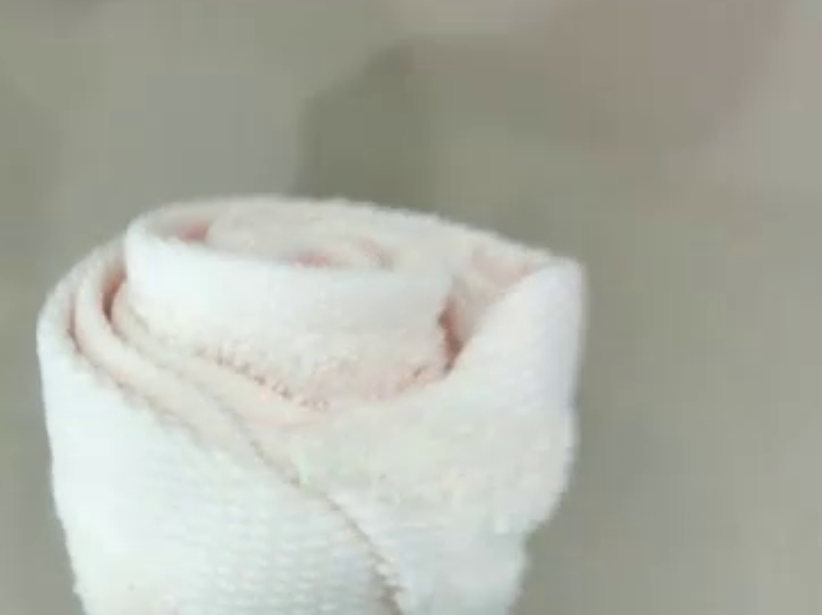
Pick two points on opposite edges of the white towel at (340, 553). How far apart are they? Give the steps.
Real size ≈ 5.4 cm
Endpoints: (71, 553), (523, 553)
Size in the image = 523 - 71 = 452 px
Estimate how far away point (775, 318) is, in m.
0.168
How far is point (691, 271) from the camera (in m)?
0.168
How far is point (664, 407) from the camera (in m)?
0.183
